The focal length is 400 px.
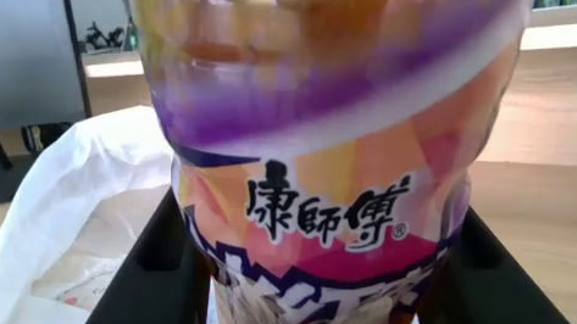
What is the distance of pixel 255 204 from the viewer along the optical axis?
0.067m

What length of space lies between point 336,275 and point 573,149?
1.677 feet

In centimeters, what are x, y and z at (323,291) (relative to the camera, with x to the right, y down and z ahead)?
(0.6, 2.4, 7.3)

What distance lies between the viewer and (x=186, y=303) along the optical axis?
0.240ft

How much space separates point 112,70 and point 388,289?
1.943 ft

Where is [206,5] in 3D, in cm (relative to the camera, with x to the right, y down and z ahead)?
(-1.1, -2.1, 5.4)

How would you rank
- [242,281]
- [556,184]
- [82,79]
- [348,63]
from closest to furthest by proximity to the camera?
1. [348,63]
2. [242,281]
3. [556,184]
4. [82,79]

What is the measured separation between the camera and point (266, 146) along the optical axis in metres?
0.061

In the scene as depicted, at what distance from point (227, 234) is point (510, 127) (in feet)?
1.647

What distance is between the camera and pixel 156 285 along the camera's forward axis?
0.076 metres

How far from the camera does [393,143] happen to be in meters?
0.061

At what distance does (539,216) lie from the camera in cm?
41.0

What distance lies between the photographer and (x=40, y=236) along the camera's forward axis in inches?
15.71

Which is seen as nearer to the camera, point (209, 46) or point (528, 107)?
point (209, 46)

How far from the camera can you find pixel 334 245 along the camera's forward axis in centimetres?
6.8

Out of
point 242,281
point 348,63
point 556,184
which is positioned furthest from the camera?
point 556,184

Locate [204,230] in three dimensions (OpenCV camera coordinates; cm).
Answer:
(-1.6, 1.3, 7.6)

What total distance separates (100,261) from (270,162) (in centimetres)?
43.1

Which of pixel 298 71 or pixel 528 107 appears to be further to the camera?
pixel 528 107

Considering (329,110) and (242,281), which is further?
(242,281)

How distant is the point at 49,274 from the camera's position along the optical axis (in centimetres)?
40.0

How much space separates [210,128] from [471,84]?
4.0cm
